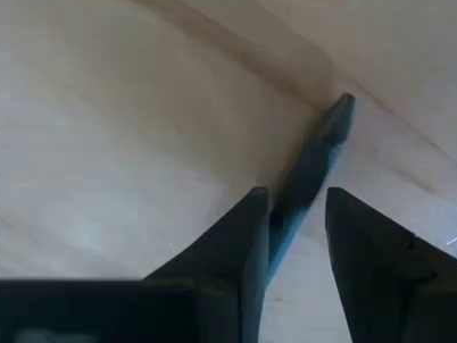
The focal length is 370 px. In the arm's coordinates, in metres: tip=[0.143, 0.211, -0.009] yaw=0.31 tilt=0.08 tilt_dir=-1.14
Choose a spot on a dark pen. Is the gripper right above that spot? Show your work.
Dark pen: at (324, 139)
Where the gripper would land: (296, 200)
Error right in the picture ≈ 0.007 m
Error up in the picture ≈ 0.019 m
Picture right, in the arm's axes = (cos(yaw), sin(yaw)) = (cos(0.31), sin(0.31)) = (0.952, 0.305)
Picture up, in the arm's axes = (-sin(yaw), cos(yaw)) = (-0.305, 0.952)
Move = error right * picture right + error up * picture up = 0.007 * (0.952, 0.305) + 0.019 * (-0.305, 0.952) = (0.001, 0.020) m
New position = tip + move = (0.143, 0.211) + (0.001, 0.020) = (0.144, 0.231) m
Length of the move = sqrt(0.001^2 + 0.020^2) = 0.02002 m
Lined up (within 0.02 m)? 0.02002 >= 0.02, so no
